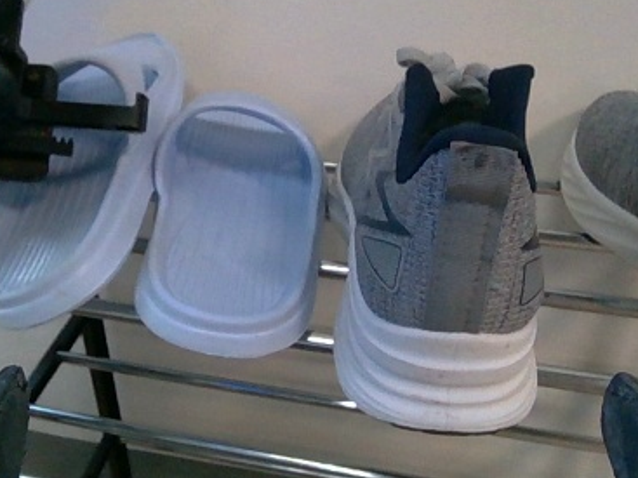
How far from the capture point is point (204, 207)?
383 millimetres

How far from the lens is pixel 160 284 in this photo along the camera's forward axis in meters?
0.335

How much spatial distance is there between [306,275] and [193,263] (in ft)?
0.189

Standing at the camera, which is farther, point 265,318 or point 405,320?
point 265,318

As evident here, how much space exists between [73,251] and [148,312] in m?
0.046

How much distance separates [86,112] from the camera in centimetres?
31.1

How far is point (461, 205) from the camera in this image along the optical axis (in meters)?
0.259

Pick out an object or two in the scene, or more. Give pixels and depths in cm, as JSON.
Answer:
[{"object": "held slide", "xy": [61, 245], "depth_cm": 31.9}]

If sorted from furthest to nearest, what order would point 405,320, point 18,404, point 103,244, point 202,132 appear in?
1. point 202,132
2. point 103,244
3. point 405,320
4. point 18,404

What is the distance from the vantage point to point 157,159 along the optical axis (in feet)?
1.194

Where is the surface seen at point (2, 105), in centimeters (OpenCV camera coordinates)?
(-13.7, -5.8, 28.9)

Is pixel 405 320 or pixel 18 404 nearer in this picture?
pixel 18 404

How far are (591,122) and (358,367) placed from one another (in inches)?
8.31

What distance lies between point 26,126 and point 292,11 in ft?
0.680

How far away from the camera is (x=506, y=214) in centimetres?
26.4

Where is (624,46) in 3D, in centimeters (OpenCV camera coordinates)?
(18.6, -11.8, 43.7)

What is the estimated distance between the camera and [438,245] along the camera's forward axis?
257 mm

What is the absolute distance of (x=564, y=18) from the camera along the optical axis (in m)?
0.433
